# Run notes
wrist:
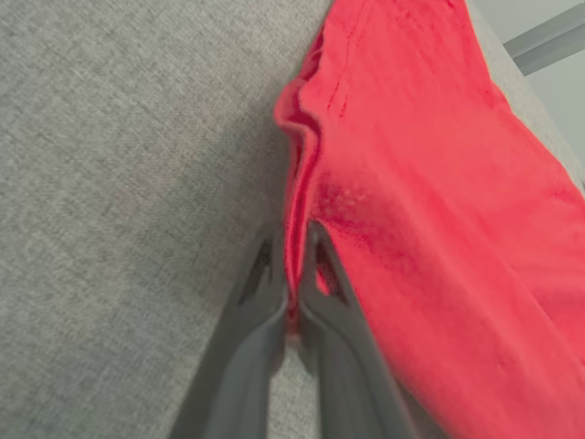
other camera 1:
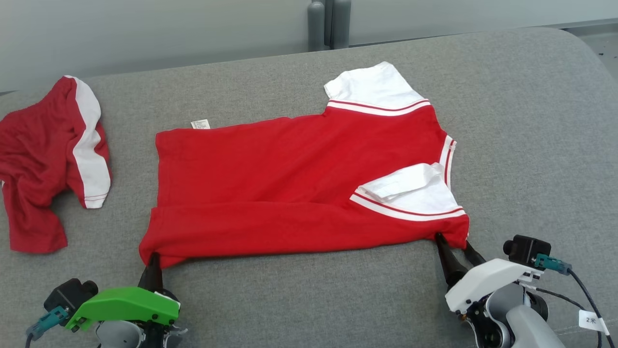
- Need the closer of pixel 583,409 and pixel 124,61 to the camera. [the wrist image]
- Pixel 124,61.
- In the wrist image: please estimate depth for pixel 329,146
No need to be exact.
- 14 centimeters.
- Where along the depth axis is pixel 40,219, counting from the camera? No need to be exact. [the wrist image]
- 11 centimeters.
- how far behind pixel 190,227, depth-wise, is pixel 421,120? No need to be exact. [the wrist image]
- 8 centimeters.
